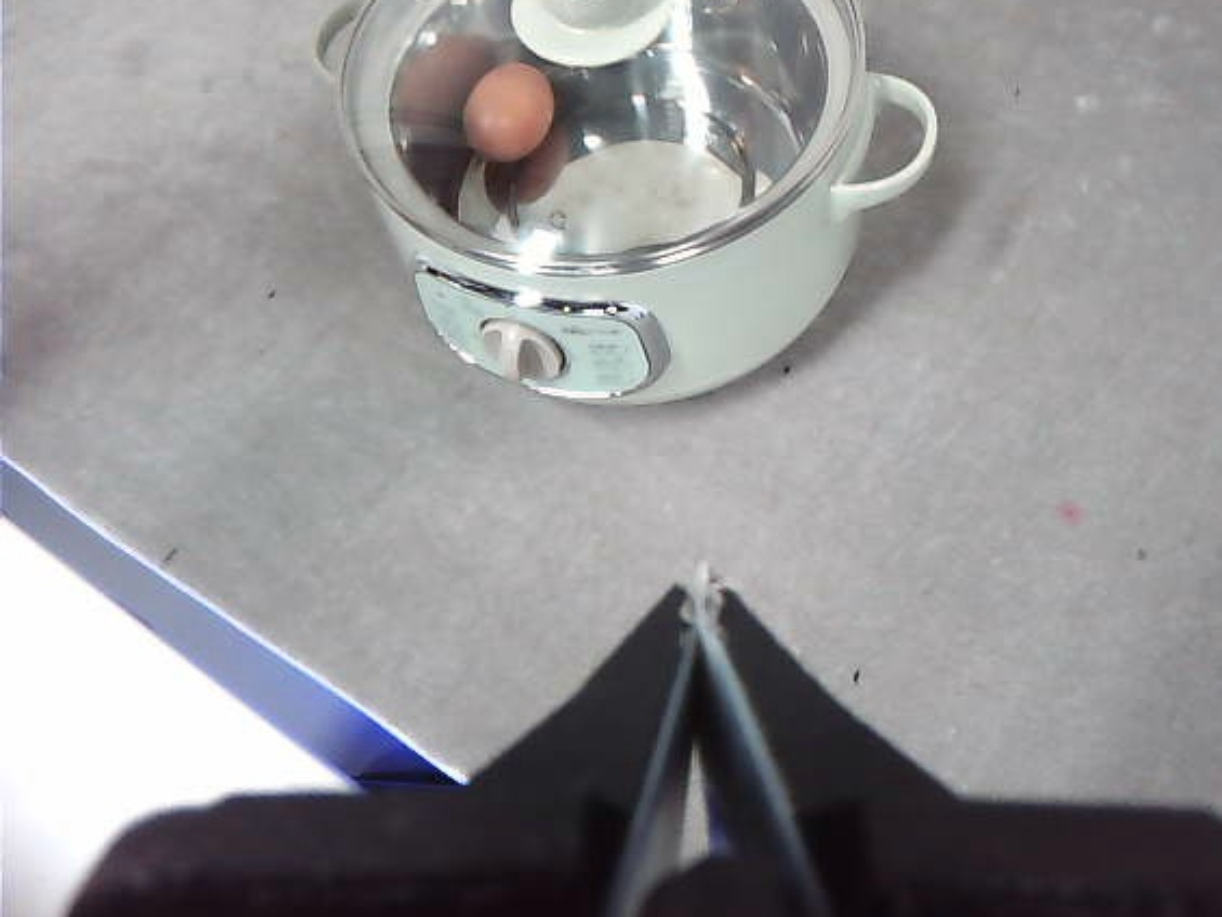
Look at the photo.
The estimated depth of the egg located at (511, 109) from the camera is 504 mm.
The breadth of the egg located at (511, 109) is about 54 mm.
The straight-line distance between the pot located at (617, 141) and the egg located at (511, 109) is 67 mm.
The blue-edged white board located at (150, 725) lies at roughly 461 mm from the camera.
